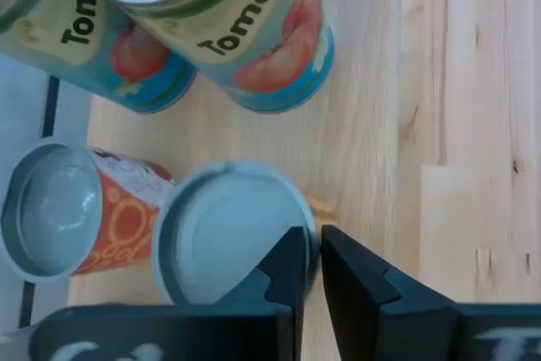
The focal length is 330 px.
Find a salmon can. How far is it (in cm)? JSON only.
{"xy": [85, 195], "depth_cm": 14.2}
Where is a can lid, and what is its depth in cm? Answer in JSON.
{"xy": [234, 207], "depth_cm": 11.6}
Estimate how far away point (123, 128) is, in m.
0.21
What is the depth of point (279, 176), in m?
0.11
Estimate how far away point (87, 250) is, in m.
0.14
